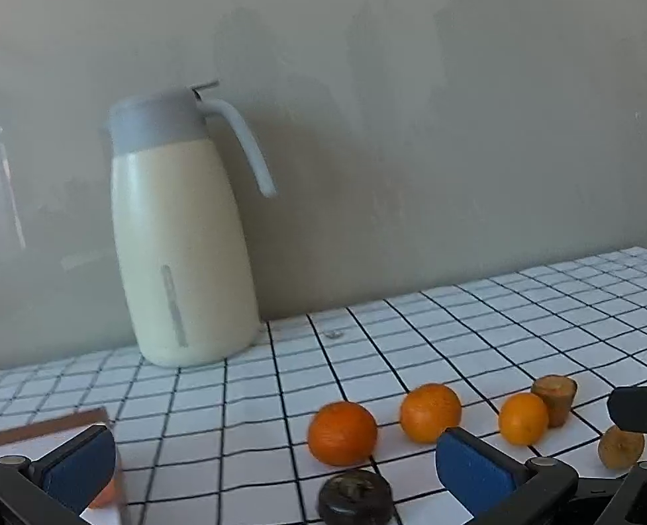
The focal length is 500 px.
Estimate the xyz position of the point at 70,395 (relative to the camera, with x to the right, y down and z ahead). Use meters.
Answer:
(-0.254, 0.130, 0.440)

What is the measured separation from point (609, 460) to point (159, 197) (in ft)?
1.37

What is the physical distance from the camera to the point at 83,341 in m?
0.57

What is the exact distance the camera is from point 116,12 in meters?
0.52

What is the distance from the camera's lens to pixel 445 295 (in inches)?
23.03

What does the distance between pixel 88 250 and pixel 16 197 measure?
0.398ft

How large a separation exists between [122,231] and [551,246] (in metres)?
0.56

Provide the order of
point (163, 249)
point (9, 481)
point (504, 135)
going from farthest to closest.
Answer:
point (504, 135) → point (163, 249) → point (9, 481)

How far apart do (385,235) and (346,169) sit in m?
0.10

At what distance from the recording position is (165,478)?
29.0 centimetres

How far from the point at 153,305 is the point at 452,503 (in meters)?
0.33

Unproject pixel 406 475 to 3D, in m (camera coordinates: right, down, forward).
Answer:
(0.051, 0.123, 0.268)

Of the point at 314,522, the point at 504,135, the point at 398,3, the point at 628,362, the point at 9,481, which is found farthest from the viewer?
the point at 504,135

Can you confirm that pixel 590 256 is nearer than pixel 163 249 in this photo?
No

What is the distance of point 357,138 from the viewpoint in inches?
23.11

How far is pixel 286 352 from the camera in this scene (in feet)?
1.57

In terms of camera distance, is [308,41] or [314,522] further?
[308,41]

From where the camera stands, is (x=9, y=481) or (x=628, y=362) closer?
(x=9, y=481)

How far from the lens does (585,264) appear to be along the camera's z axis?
0.62m

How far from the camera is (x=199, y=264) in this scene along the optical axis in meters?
0.46

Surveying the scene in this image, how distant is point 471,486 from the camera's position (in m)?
0.11

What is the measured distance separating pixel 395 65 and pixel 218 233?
0.31 meters

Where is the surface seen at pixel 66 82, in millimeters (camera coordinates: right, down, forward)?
(-305, -228, 519)
